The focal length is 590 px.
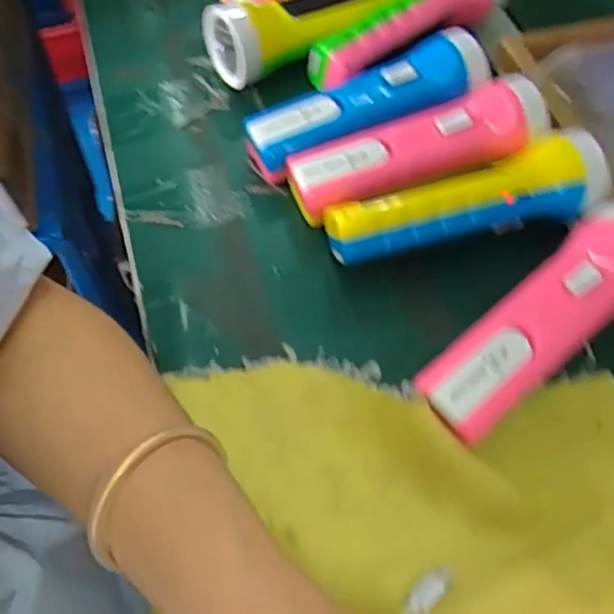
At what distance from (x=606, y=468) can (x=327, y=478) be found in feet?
0.455

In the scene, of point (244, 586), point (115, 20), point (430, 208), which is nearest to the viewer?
point (244, 586)

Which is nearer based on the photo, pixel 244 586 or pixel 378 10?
pixel 244 586

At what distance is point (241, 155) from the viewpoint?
0.401 meters

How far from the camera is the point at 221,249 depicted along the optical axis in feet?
1.210

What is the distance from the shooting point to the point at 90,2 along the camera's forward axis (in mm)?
472

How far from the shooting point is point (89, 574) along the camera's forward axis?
1.110ft

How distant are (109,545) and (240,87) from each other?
32.4cm

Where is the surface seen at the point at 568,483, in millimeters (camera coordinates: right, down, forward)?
(129, 87, 292)

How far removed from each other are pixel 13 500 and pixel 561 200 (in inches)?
13.96

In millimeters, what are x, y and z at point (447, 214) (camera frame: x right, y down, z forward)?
(80, -52, 336)

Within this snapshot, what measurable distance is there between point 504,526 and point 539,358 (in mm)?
84

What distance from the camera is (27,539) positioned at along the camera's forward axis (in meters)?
0.324

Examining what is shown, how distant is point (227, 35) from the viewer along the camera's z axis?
41.3cm

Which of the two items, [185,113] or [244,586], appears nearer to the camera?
[244,586]

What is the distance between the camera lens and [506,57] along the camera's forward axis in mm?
439

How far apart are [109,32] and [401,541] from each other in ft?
1.412

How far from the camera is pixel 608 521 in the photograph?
0.917 feet

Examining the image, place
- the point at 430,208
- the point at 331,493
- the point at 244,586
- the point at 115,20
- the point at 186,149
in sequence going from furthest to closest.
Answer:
1. the point at 115,20
2. the point at 186,149
3. the point at 430,208
4. the point at 331,493
5. the point at 244,586

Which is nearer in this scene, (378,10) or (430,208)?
(430,208)

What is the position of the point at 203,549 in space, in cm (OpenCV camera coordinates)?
(-3.4, 7.9, 19.2)

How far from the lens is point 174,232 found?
0.379 metres

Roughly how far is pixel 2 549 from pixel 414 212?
11.14 inches
